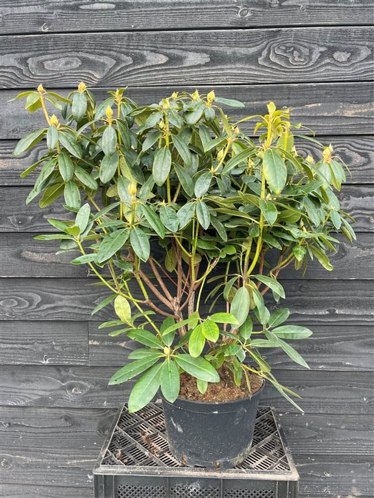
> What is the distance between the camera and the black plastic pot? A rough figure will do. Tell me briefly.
Close to 1.6 meters.
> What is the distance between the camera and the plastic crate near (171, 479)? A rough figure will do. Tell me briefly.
Close to 1.6 meters.
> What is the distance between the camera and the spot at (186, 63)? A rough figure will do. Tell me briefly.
Close to 2.0 meters.
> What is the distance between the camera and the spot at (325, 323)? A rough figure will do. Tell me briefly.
Close to 2.0 meters.
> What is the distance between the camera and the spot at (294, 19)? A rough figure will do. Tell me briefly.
Close to 1.9 meters.
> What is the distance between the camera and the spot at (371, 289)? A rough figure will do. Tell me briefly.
Close to 2.0 meters.
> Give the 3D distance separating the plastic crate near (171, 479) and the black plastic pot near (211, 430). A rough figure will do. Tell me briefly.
They're about 0.2 meters apart.
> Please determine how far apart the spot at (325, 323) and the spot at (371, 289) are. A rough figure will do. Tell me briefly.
~0.2 meters
